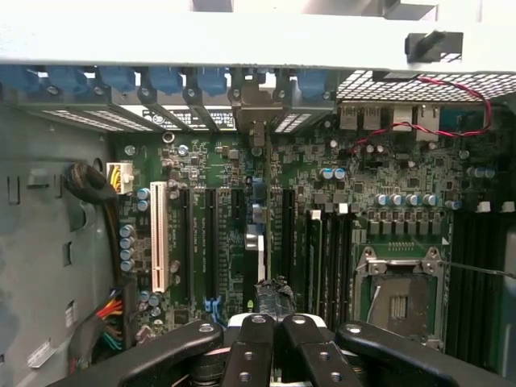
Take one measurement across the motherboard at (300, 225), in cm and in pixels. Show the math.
Actual size ≈ 27.4 cm
Endpoints: (120, 220), (452, 230)
Size in the image = √((452 − 120)² + (230 − 220)²) = 332 px
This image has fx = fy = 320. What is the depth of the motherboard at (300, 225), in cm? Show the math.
Distance from the camera = focal length × actual size ÷ size in the image = 320 × 27.4 ÷ 332 = 26.4 cm
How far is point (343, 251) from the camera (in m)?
0.260
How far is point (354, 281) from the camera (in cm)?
26.3
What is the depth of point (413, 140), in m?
0.256
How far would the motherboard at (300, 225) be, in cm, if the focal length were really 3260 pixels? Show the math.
Distance from the camera = focal length × actual size ÷ size in the image = 3260 × 27.4 ÷ 332 = 269.0 cm
